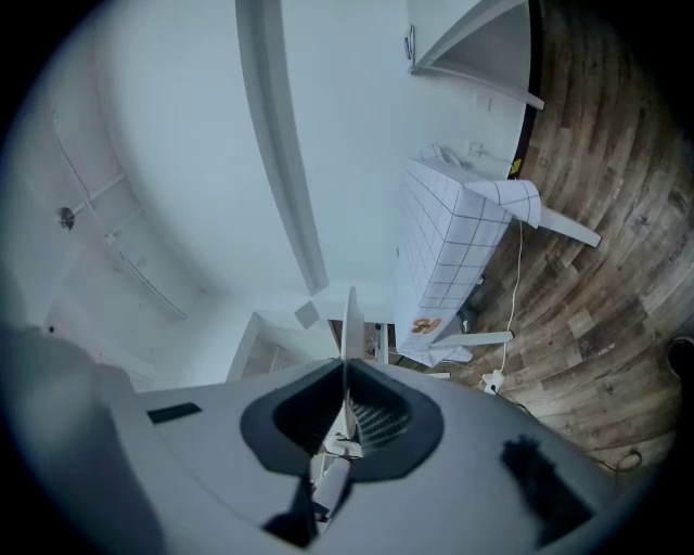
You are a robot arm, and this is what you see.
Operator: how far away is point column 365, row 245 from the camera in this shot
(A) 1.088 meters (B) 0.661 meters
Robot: (A)
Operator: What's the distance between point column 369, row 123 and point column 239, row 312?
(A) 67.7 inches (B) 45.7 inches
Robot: (A)
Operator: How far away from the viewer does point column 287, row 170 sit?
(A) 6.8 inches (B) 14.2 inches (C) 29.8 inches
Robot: (C)
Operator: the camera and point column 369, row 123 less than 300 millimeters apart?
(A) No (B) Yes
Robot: (A)
